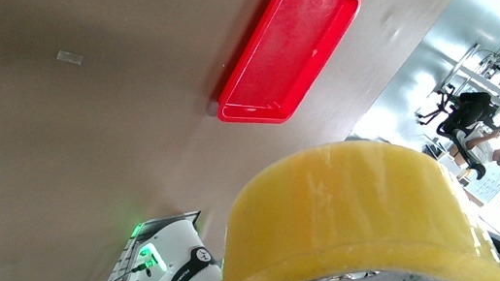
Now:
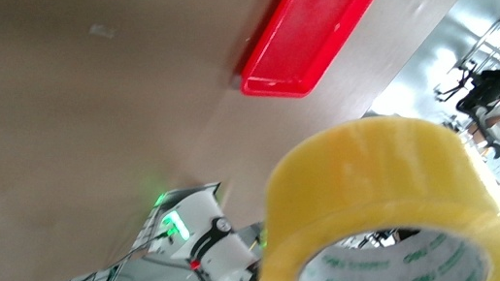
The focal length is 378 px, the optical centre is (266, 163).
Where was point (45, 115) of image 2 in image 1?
[8, 145]
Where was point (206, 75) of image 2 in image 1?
[181, 101]
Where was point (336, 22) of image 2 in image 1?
[313, 48]
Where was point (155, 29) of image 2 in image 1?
[127, 55]
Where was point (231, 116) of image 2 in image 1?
[209, 143]
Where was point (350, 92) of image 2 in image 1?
[331, 117]
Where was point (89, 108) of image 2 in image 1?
[57, 136]
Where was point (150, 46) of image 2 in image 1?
[121, 72]
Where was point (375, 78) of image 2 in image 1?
[355, 103]
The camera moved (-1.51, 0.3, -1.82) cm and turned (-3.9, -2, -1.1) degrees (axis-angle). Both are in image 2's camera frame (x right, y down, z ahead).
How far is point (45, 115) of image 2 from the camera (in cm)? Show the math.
In image 1: (8, 145)
Lens distortion: small
With the camera's turn undone = (8, 145) rotated by (3.9, 2, 1.1) degrees = (26, 115)
Shift in x = 26 - 45 = -19 px
Pixels from centre = 26 - 266 = -240 px
Depth = (focal length * move right - pixels from centre * move ahead) / shift = (378 * (-1.51) - (-240) * (-1.82)) / (-19) = (-570.78 - 436.8) / (-19) = -1007.58 / (-19) = 53.0 cm
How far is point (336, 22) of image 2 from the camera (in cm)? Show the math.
In image 1: (313, 48)
Lens distortion: small
With the camera's turn undone = (313, 48) rotated by (3.9, 2, 1.1) degrees = (330, 20)
Shift in x = 330 - 336 = -6 px, too small to triangulate
Depth by eye ≈ 86.3 cm
